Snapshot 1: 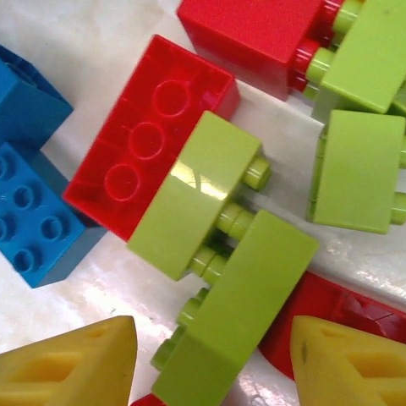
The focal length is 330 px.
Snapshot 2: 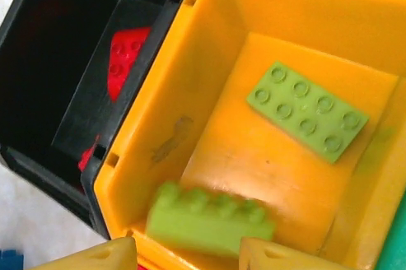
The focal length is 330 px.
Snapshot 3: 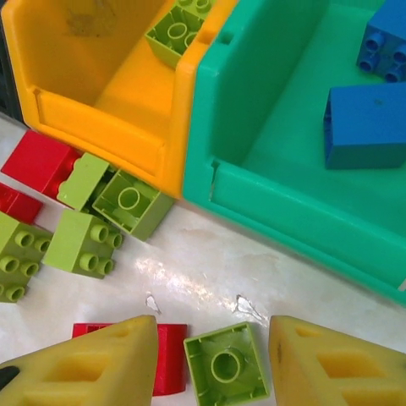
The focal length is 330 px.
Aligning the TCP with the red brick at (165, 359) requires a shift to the left.
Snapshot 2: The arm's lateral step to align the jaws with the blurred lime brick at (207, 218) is 1.1 cm to the right.
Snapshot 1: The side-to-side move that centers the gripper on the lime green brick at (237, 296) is 0.7 cm to the right.
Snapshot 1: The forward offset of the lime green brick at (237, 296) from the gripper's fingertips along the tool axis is 0.6 cm.
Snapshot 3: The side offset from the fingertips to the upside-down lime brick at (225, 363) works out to 0.6 cm to the right.
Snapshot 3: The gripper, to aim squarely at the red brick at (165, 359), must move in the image down.
